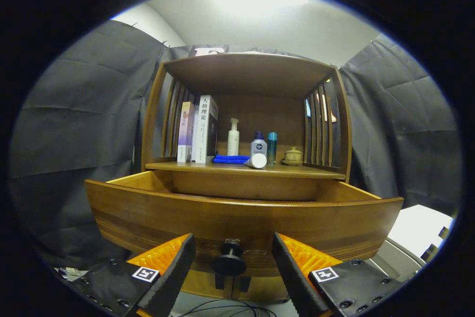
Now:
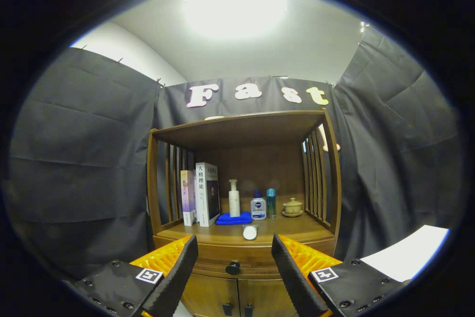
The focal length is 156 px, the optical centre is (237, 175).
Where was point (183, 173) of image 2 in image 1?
[185, 104]
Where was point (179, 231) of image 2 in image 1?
[171, 165]
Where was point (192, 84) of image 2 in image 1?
[197, 46]
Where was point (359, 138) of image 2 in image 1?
[355, 116]
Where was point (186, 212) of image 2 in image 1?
[181, 146]
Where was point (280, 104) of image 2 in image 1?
hidden
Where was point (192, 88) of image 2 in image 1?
[198, 49]
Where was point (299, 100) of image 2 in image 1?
hidden
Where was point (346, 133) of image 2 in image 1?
hidden
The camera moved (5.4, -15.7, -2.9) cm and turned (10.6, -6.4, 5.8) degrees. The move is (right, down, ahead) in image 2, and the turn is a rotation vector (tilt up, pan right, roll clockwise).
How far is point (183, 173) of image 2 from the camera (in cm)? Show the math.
In image 1: (185, 104)
Lens distortion: too large to triangulate
Depth ~ 55.4 cm
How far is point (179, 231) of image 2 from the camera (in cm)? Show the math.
In image 1: (171, 165)
Lens distortion: too large to triangulate
Depth ~ 46.8 cm
